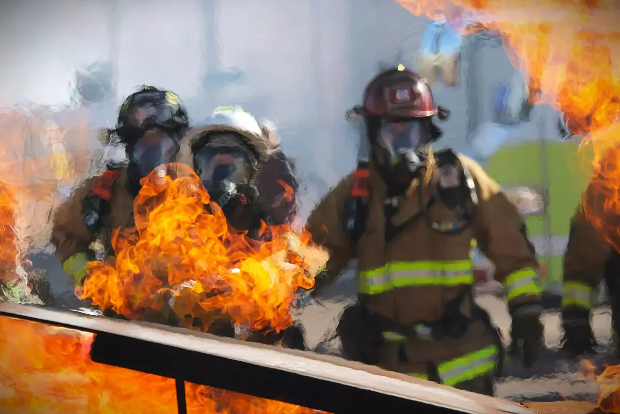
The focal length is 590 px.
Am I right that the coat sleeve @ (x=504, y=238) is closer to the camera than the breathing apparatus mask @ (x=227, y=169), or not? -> Yes
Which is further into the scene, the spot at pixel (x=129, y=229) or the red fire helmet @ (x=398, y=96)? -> The spot at pixel (x=129, y=229)
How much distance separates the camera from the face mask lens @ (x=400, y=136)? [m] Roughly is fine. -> About 2.00 m
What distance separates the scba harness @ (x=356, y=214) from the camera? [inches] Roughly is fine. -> About 81 in
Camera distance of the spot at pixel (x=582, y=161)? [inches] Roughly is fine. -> About 74 in
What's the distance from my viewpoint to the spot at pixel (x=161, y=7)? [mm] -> About 2250 mm
